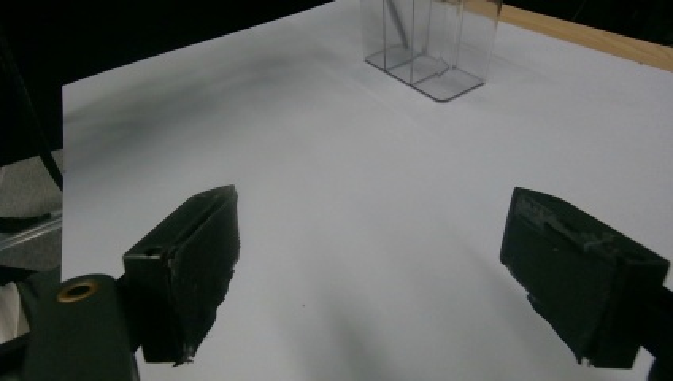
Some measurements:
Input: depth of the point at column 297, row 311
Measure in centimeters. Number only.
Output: 18.8
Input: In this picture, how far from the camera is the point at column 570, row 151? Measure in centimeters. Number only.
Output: 25.1
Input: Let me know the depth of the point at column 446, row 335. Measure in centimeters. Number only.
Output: 17.0
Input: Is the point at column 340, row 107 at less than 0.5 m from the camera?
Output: Yes
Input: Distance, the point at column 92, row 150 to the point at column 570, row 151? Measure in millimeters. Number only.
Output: 411
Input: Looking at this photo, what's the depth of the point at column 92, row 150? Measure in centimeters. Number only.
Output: 32.7
